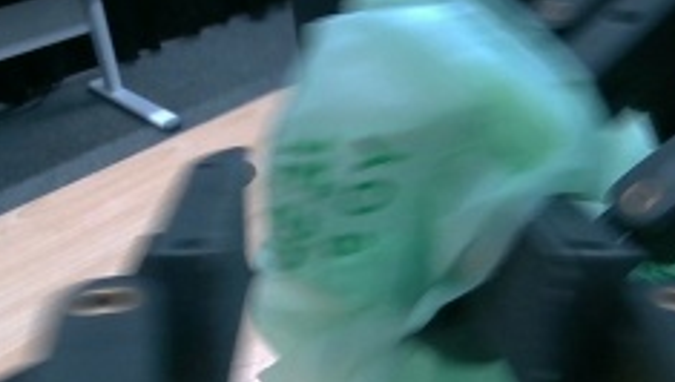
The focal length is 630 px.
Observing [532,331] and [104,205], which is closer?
[532,331]

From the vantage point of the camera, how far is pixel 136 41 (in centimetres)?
233.9

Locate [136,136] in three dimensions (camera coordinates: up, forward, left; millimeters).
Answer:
(169, 1907, 624)

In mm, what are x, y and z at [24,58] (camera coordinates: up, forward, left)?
(458, 2107, 1085)

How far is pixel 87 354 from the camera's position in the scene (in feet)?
0.206

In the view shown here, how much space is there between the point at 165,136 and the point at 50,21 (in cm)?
53.0

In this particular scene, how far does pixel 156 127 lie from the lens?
6.381 feet

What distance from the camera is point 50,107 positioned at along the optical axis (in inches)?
82.69

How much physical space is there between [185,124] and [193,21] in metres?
0.767

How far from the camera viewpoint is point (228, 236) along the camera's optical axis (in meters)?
0.082

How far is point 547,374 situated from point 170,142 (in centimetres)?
49.6

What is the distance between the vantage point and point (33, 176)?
1.733m

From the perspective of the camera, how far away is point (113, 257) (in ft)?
1.353

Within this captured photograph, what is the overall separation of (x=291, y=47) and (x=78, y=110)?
2.704 feet

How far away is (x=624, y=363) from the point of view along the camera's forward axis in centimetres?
7.9

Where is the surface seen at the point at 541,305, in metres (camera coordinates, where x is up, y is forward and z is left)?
(-0.015, 0.084, -0.027)

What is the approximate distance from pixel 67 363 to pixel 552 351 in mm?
60

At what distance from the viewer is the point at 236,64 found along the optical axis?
2.290m
